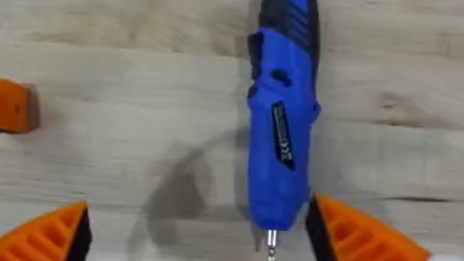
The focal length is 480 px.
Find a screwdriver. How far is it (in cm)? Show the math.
Pixel: (282, 89)
Endpoints: (249, 110), (319, 110)
Apparent span = 319 - 249 = 70 px
Real span ≈ 5.3 cm
Depth = focal length × real span / apparent span = 480 × 5.3 / 70 = 36.3 cm
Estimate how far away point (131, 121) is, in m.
0.402
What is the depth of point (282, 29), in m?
0.357
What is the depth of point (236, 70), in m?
0.397
